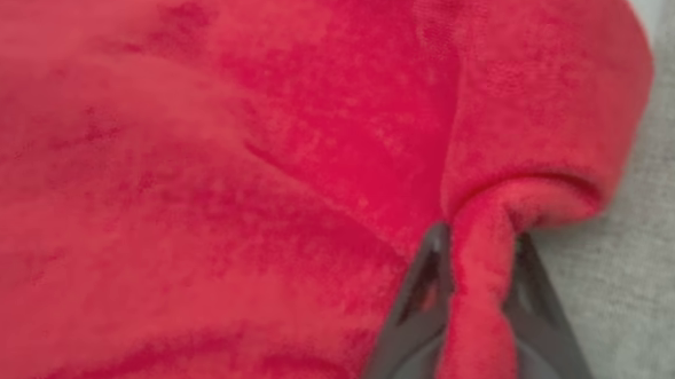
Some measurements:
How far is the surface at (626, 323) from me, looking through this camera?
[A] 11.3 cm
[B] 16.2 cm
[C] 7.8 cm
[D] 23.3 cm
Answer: C
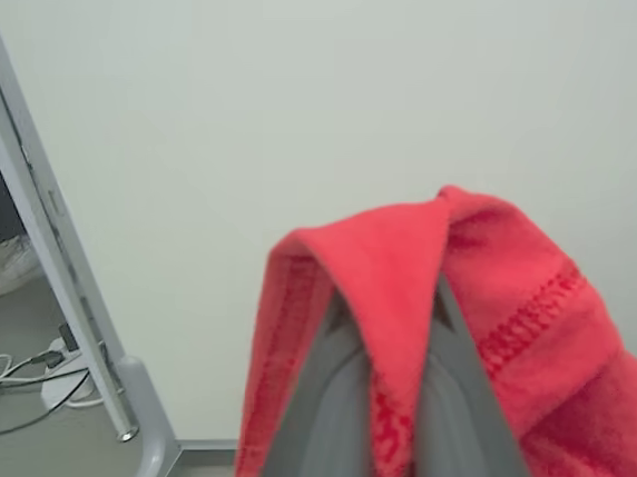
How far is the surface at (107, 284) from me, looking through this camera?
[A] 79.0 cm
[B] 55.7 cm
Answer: A
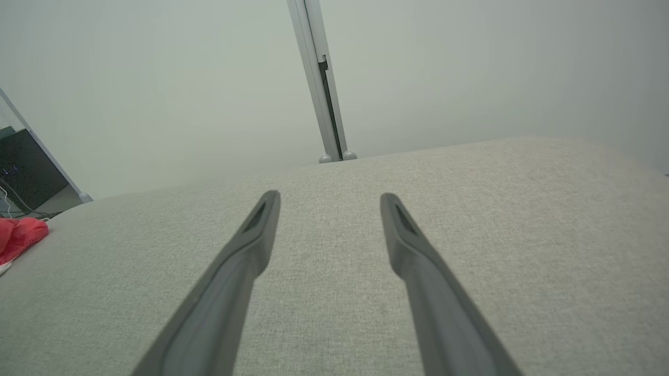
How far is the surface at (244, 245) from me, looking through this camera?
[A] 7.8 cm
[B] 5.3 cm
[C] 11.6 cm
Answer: A
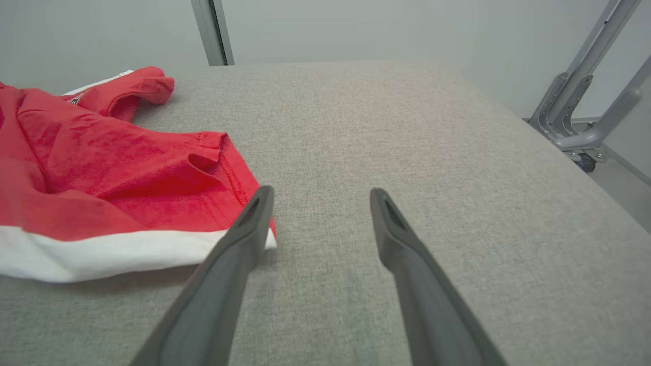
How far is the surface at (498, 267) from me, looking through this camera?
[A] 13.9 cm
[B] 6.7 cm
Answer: A
